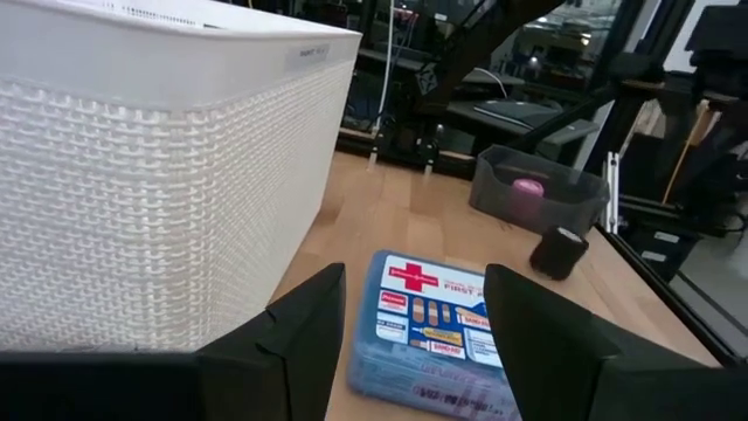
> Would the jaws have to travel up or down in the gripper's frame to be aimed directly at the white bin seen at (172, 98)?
Go up.
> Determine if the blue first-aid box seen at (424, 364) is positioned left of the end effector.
no
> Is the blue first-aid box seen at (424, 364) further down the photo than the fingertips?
Yes.
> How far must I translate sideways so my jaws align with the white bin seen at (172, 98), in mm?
Roughly 77 mm left.
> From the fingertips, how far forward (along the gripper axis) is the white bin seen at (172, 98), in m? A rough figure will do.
Estimated 0.03 m.
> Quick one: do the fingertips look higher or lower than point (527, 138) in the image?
The fingertips are lower in the image.
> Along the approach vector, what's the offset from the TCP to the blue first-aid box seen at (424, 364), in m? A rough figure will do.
0.11 m more.
